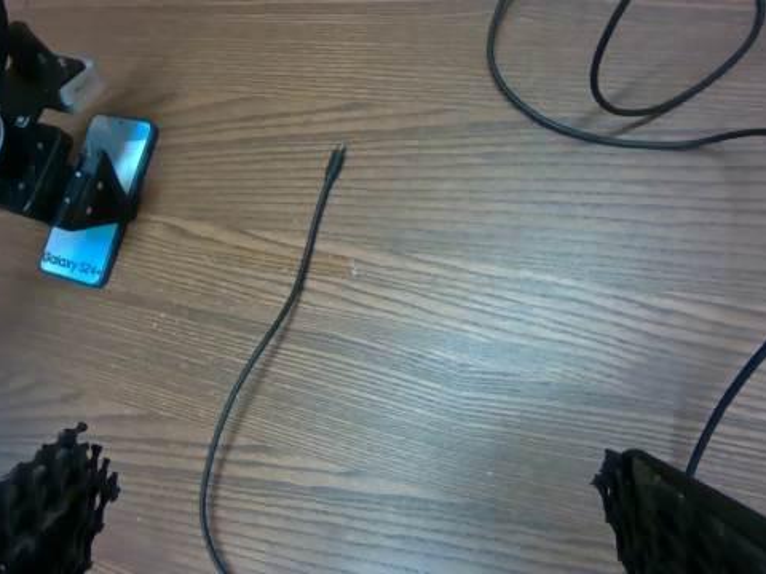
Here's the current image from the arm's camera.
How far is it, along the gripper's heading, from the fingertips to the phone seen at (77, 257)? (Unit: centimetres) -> roughly 35.3 cm
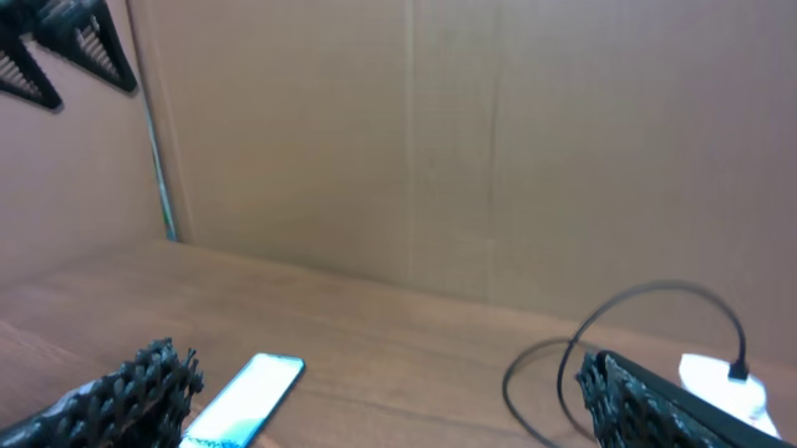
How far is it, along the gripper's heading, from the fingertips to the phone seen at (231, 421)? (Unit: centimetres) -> roughly 23.6 cm
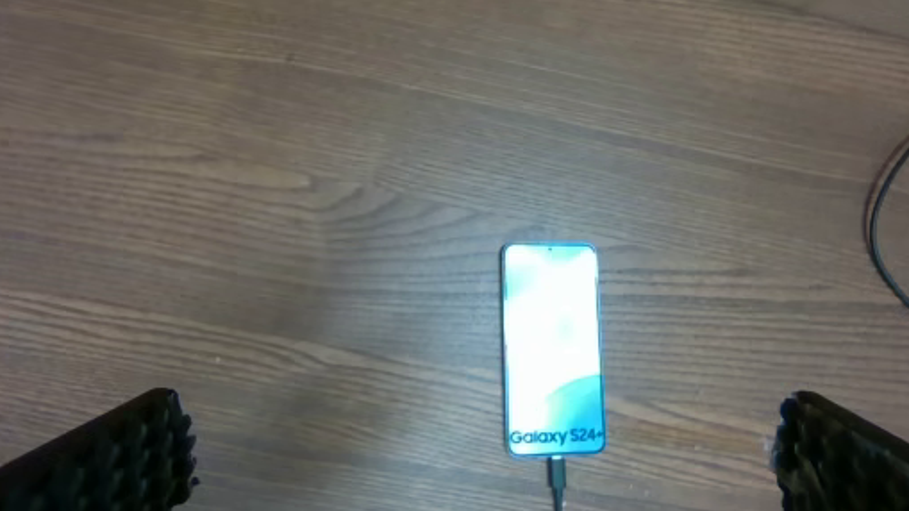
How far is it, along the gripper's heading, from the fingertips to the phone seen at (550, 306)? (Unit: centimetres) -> roughly 30.1 cm
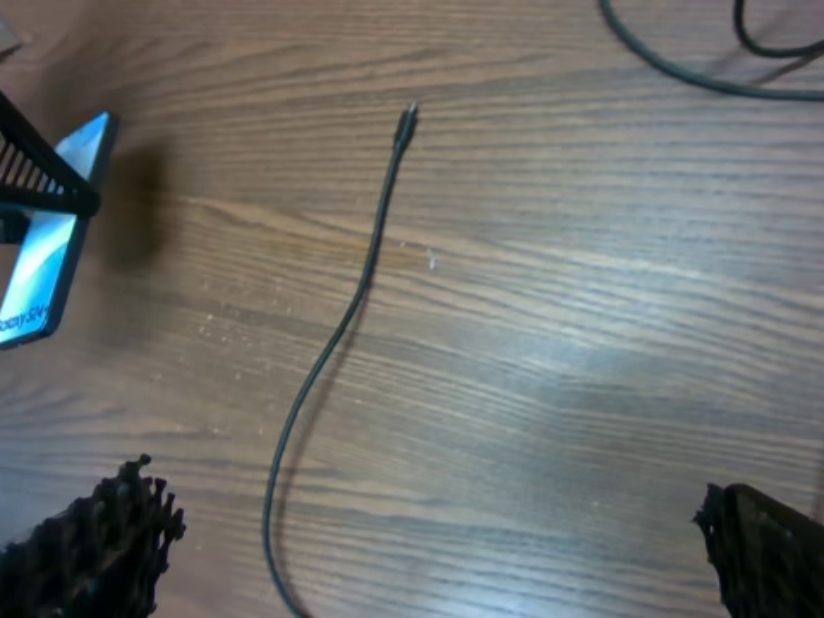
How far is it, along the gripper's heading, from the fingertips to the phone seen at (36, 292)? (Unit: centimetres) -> roughly 22.6 cm
